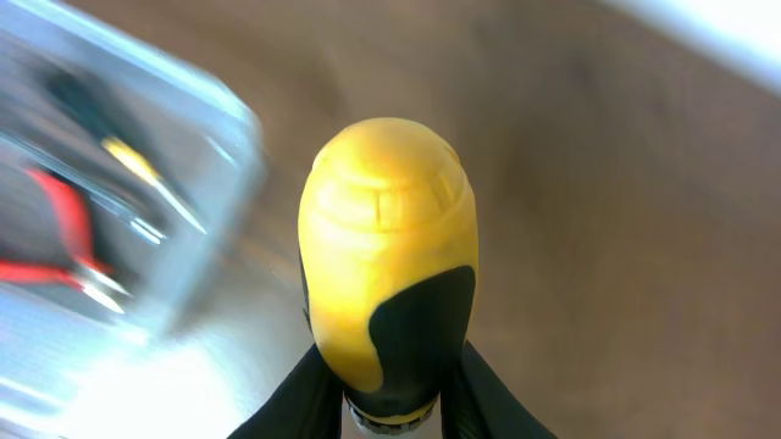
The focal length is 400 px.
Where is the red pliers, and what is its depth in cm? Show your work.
Position in the image: (79, 272)
Opposite edges: (52, 283), (77, 193)
Size in the image = sqrt((77 - 52)^2 + (283 - 193)^2) = 93 px
Physical size: about 6.6 cm
Distance from the camera = focal length * physical size / size in the image = 400 * 6.6 / 93 = 28.4 cm
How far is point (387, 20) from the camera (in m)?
0.329
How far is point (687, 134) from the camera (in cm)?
35.4
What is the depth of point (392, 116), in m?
0.321
